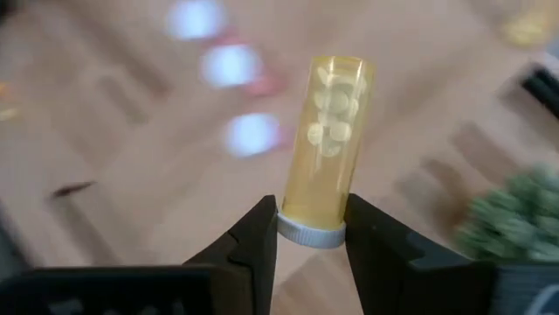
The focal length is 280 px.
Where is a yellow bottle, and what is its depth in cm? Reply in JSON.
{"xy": [311, 224], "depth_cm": 9.6}
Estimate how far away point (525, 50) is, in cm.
19.5
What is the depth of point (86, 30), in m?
0.446
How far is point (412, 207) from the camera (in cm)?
35.8
